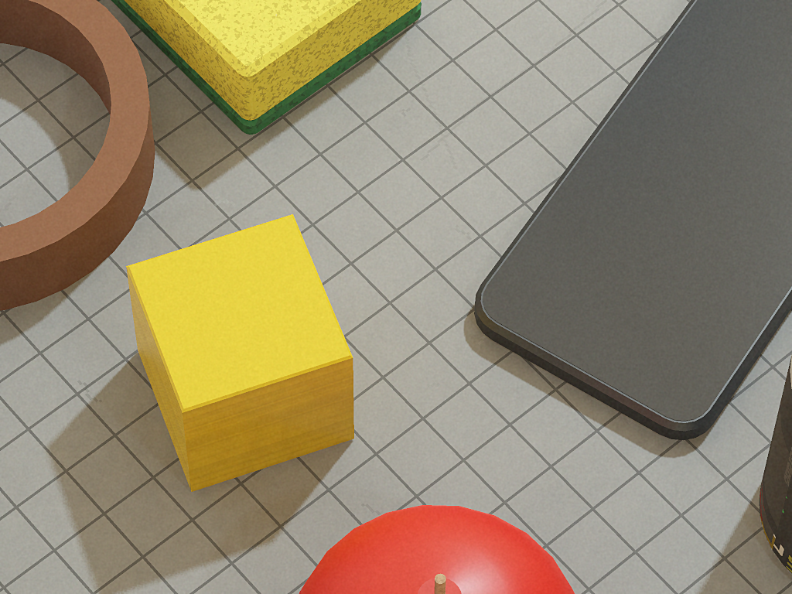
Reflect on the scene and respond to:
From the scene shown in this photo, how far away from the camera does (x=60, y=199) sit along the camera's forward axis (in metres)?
0.80

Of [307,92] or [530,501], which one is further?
[307,92]

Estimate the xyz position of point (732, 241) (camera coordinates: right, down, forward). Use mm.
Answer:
(88, -14, 812)

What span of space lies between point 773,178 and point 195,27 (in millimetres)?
158

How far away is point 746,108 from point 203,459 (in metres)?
0.18

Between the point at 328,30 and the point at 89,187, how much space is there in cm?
7.8

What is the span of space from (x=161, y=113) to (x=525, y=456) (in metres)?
0.14

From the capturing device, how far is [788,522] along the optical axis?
75.2 cm

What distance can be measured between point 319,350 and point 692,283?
110 mm

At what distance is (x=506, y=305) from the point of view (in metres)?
0.80

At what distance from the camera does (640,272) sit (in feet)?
2.65

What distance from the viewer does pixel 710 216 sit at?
0.82 m

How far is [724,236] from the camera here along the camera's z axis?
0.81 m

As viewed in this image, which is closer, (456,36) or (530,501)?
(530,501)

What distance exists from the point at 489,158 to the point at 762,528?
130mm

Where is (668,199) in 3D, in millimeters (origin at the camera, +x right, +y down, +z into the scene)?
(72, -26, 818)

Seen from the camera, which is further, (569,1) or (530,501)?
(569,1)

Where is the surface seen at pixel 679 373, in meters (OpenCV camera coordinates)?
(0.072, 0.019, 0.792)

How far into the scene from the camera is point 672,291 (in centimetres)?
80.4

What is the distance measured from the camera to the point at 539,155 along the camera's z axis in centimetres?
83.5

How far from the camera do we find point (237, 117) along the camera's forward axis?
32.85 inches
